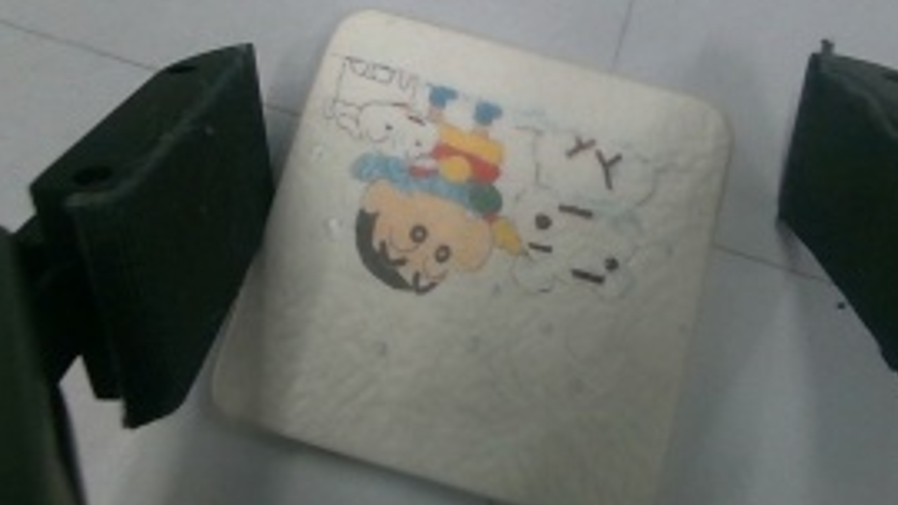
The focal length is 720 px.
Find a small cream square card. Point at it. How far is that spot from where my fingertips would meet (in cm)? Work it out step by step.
Where the fingertips would meet: pixel (510, 131), depth ≈ 10.8 cm
Small cream square card: pixel (480, 270), depth ≈ 9.4 cm
Ahead = object depth - fingertip depth = 9.4 - 10.8 = -1.4 cm
Right of the fingertips ≈ -0.4 cm
Down from the fingertips ≈ 1.9 cm
Total distance = √(ahead² + right² + down²) = √((-1.4)² + (-0.4)² + 1.9²) = 2.4 cm
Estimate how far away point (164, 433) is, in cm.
9.3
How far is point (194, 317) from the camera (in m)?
0.073
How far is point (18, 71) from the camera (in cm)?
10.3
